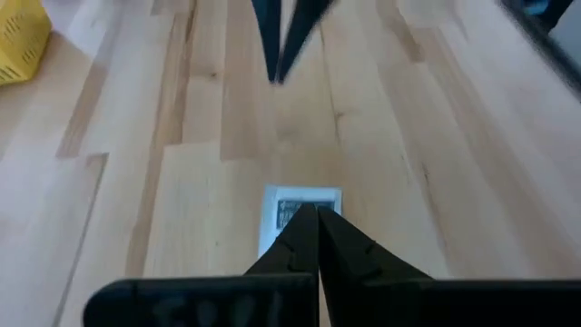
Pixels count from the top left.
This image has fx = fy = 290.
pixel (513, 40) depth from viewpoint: 26 cm.
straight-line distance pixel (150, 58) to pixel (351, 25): 20 cm.
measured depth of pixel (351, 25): 29 cm.
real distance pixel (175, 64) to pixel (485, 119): 27 cm.
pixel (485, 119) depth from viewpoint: 22 cm.
